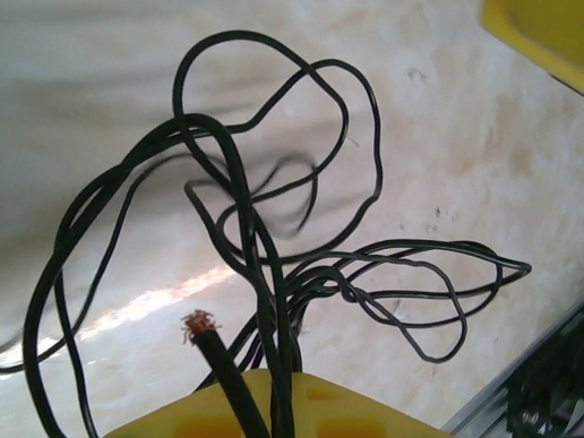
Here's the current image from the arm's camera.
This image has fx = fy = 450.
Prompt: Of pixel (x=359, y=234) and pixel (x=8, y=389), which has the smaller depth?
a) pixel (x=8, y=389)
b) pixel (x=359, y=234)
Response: a)

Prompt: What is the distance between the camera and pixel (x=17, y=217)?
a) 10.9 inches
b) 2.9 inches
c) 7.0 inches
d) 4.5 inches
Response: d)

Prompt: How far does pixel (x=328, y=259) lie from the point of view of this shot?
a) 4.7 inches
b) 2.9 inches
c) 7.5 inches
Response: c)

